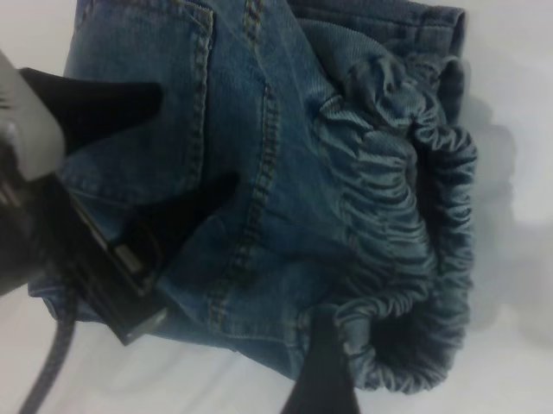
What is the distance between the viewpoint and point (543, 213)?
0.245 metres

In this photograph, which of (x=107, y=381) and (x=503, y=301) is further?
(x=107, y=381)

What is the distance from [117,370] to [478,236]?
0.275m

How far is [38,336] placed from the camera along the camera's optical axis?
1.449ft

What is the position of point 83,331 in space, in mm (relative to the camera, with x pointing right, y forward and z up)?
(-148, 416, -94)

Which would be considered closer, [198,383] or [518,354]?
[518,354]

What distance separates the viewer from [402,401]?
0.925 ft

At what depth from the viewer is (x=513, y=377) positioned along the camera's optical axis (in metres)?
0.254

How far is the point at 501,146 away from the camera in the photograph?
25.2 cm

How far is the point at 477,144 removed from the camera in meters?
0.257

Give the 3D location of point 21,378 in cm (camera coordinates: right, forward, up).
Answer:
(-21.4, 45.4, -14.3)

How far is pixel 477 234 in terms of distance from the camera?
25.9 centimetres

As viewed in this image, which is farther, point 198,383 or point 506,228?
point 198,383

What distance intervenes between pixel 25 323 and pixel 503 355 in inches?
14.68

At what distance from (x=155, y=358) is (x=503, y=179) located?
255 millimetres

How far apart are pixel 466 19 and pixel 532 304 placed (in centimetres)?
14.0

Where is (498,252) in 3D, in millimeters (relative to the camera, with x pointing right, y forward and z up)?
(109, 255, -20)

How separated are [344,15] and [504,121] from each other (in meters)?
0.092

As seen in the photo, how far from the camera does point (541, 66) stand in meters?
0.243

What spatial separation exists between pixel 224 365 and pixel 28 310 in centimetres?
20.0

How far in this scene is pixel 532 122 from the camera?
24.5 centimetres
